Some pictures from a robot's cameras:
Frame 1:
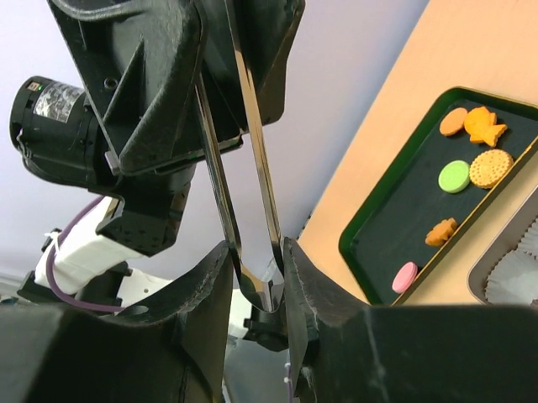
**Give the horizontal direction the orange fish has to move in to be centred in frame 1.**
left

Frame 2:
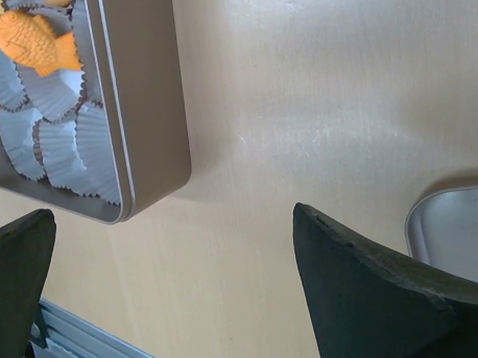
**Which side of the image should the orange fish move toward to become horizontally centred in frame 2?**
right

